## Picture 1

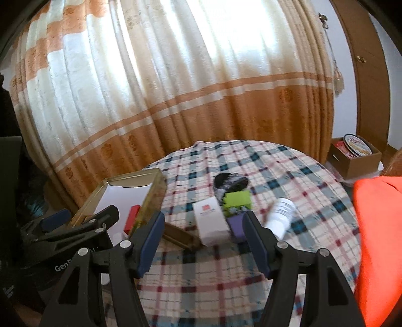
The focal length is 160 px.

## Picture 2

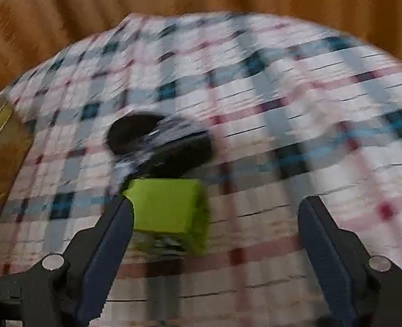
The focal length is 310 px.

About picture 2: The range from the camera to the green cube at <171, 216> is 14.7 cm.
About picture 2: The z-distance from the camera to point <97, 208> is 20.2 cm.
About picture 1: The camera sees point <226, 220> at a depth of 21.6 cm.
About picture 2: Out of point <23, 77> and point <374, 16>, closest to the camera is point <23, 77>.
